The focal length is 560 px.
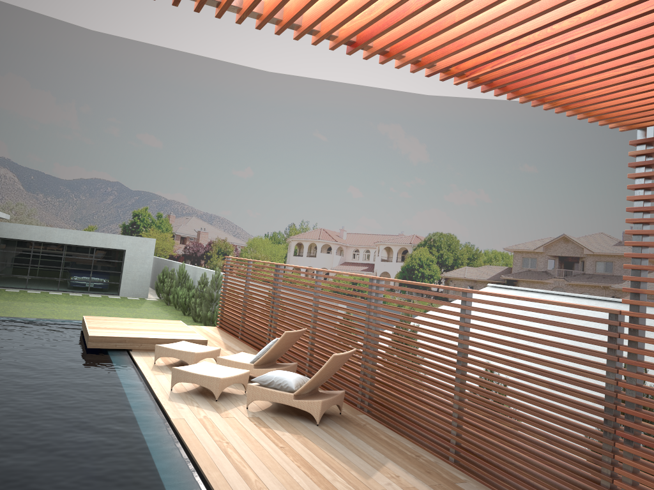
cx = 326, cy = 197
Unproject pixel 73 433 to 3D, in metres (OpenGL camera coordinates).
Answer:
(-2.43, -2.26, -5.40)

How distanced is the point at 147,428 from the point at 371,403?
2.72 metres

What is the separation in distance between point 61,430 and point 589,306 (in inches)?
194

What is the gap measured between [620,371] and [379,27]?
121 inches

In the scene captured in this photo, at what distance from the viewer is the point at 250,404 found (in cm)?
705

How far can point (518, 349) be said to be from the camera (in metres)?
12.5

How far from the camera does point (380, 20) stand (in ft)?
9.71

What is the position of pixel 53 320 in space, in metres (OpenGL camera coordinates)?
(-5.91, -2.66, -12.19)

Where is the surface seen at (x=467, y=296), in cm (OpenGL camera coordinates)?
(144, -102, -580)

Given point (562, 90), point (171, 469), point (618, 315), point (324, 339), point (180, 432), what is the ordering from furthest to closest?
point (324, 339) → point (180, 432) → point (171, 469) → point (618, 315) → point (562, 90)

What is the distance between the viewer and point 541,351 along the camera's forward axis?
4.78 m

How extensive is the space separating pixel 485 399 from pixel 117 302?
66.8ft

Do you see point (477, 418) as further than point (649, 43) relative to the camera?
Yes

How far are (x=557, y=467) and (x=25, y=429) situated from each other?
4774 mm

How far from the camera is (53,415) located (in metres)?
5.86

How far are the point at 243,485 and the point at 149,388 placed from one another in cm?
818

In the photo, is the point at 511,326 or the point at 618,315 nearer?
the point at 618,315

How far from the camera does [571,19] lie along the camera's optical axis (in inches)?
105

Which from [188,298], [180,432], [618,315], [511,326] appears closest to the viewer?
[618,315]

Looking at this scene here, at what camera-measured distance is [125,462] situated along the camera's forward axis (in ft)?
15.8

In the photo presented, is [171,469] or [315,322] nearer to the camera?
[171,469]

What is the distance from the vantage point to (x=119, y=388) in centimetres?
720

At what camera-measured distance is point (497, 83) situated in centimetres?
357
